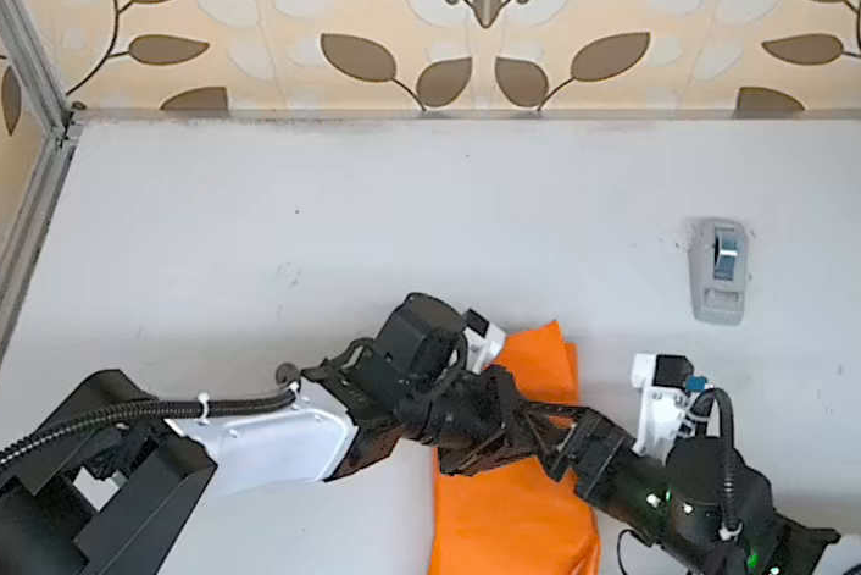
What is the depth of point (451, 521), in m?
0.810
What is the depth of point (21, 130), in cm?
119.6
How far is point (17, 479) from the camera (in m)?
0.486
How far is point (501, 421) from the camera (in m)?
0.759
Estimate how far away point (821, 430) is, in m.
0.949
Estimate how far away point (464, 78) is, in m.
1.220
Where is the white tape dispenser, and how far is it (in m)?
(718, 247), 1.026 m
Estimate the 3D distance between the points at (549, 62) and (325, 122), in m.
0.313
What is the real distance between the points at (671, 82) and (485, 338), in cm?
54.1
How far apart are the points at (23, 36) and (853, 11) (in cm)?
105.2
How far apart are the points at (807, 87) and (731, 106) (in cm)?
10.2
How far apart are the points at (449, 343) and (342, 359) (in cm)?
9.1
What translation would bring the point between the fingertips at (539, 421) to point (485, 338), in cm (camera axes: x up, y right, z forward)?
7.1, -4.7, 3.4
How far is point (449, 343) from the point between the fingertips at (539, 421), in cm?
15.5
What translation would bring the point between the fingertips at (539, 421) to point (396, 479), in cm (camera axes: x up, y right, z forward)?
-7.1, -13.3, 6.1
